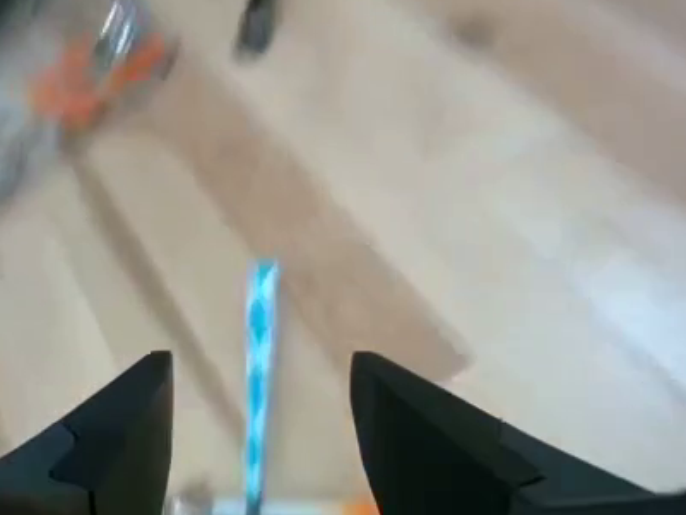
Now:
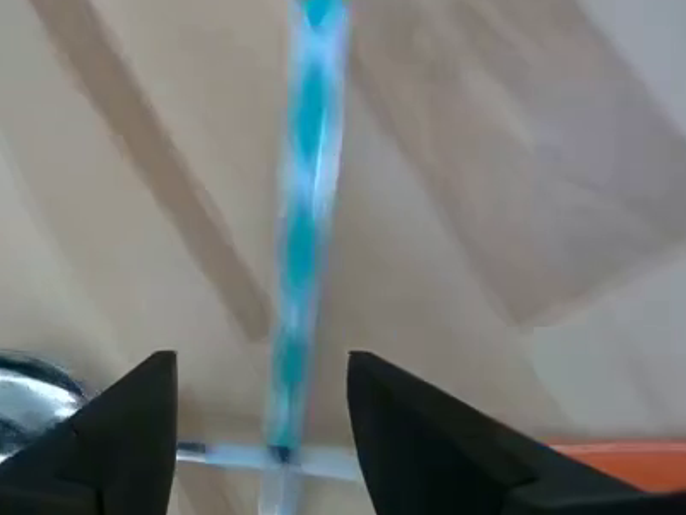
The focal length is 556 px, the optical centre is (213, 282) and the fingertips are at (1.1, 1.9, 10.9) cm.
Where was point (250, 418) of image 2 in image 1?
[237, 487]
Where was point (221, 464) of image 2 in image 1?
out of view
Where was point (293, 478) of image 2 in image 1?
out of view
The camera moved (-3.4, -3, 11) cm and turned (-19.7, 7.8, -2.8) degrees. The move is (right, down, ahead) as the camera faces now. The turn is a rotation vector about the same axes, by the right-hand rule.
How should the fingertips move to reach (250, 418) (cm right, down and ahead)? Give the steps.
Same point in image 1: (237, 487)
Lens distortion: small
Without the rotation = (237, 487) rotated by (19.7, -7.8, 2.8) degrees = (156, 287)
Shift in y = 287 - 418 = -131 px
Pixels from centre = 287 - 282 = 5 px
Depth = (focal length * move down - pixels from centre * move ahead) / shift = (556 * (-3) - 5 * 11) / (-131) = (-1668 - 55) / (-131) = -1723 / (-131) = 13.2 cm
Right of the camera = (x - centre x) * depth / focal length = (250 - 213) * 13.2 / 556 = 0.9 cm
Down from the camera = (y - centre y) * depth / focal length = (418 - 282) * 13.2 / 556 = 3.2 cm
Offset = (right, down, depth) - fingertips = (0.9, 3.2, 13.2) - (1.1, 1.9, 10.9) = (-0.2, 1.3, 2.3) cm
Is that point where the fingertips would close? no
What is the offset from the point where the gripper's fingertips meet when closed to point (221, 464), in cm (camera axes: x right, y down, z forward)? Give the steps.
Same point in image 1: out of view, so can't triangulate
Depth by eye ≈ 13.6 cm
Right of the camera = (x - centre x) * depth / focal length = (221 - 213) * 13.6 / 556 = 0.2 cm
Down from the camera = (y - centre y) * depth / focal length = (464 - 282) * 13.6 / 556 = 4.5 cm
Offset = (right, down, depth) - fingertips = (0.2, 4.5, 13.6) - (1.1, 1.9, 10.9) = (-0.9, 2.6, 2.7) cm
Is that point where the fingertips would close? no
